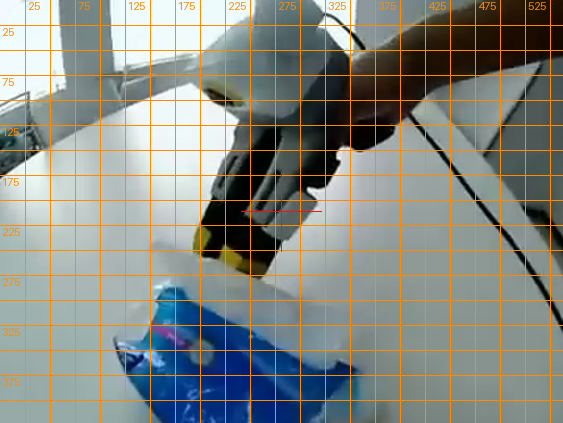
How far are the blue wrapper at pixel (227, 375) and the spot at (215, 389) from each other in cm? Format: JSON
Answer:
{"estimate_cm": 0.9}
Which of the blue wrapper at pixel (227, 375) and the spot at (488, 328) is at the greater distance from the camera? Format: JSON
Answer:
{"estimate": "spot at (488, 328)"}
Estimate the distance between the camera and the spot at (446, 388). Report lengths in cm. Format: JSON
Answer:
{"estimate_cm": 16.7}
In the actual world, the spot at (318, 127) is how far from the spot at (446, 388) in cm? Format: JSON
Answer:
{"estimate_cm": 18.2}
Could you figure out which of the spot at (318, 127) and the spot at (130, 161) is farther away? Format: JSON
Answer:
{"estimate": "spot at (130, 161)"}
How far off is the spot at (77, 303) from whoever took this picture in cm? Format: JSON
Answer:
{"estimate_cm": 27.1}
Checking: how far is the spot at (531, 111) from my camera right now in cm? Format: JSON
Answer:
{"estimate_cm": 145.7}
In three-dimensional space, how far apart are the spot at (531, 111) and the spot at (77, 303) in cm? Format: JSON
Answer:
{"estimate_cm": 215.2}
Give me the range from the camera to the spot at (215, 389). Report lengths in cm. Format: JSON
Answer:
{"estimate_cm": 13.5}
